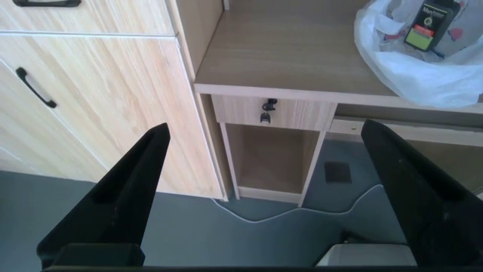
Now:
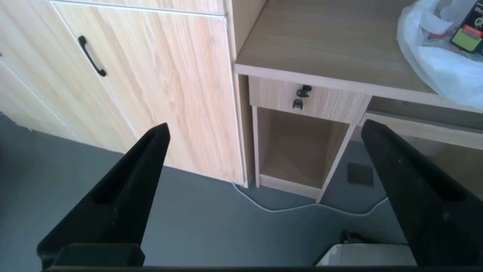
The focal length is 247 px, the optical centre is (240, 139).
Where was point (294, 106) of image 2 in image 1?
[262, 119]
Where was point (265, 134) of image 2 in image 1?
[238, 146]
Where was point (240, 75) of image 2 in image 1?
[202, 95]
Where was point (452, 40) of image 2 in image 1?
[406, 40]
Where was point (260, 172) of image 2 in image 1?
[239, 185]
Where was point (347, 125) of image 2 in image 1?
[318, 133]
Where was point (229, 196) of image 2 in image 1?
[210, 212]
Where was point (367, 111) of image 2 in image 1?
[334, 117]
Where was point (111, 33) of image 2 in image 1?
[53, 62]
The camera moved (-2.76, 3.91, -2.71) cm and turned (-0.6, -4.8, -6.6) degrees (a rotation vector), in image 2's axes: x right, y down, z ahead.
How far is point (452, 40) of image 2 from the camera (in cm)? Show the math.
In image 1: (406, 40)
Lens distortion: small
With the camera's turn undone = (406, 40) rotated by (0.6, 4.8, 6.6) degrees = (450, 53)
Shift in y = 53 − 40 = 13 px
Pixels from centre = 53 − 139 = -86 px
Depth = (focal length × move down − pixels from centre × move ahead) ÷ shift = (247 × 3.91 − (-86) × (-2.71)) ÷ 13 = (965.77 − 233.06) ÷ 13 = 732.71 ÷ 13 = 56.4 cm
